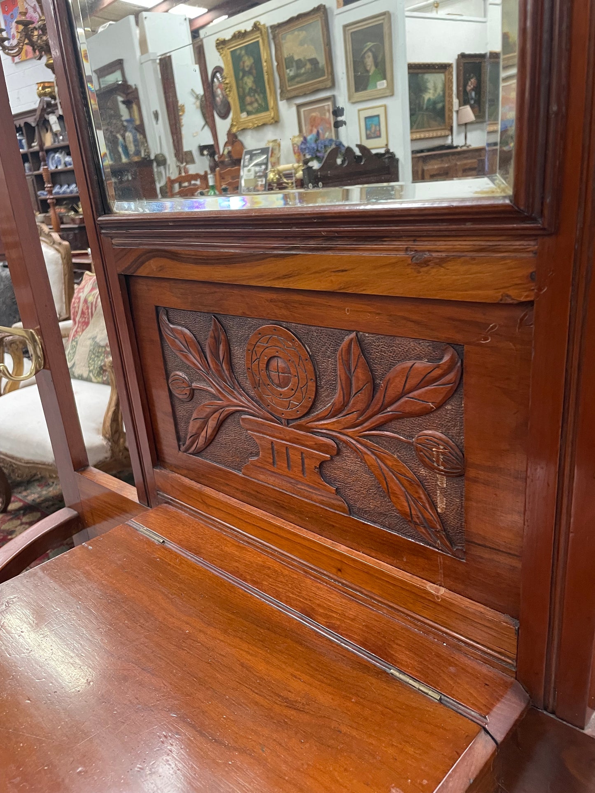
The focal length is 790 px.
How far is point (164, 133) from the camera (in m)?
1.03
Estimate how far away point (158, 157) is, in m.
1.05
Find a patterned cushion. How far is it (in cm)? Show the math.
Position in the image: (87, 334)
Opposite edges: (86, 273), (89, 381)
Apparent span = sqrt((89 - 86)^2 + (381 - 273)^2) = 108 px
Actual span: about 34.4 cm
Distance from the camera = focal length * actual span / apparent span = 790 * 34.4 / 108 = 251.6 cm
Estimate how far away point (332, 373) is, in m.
0.95
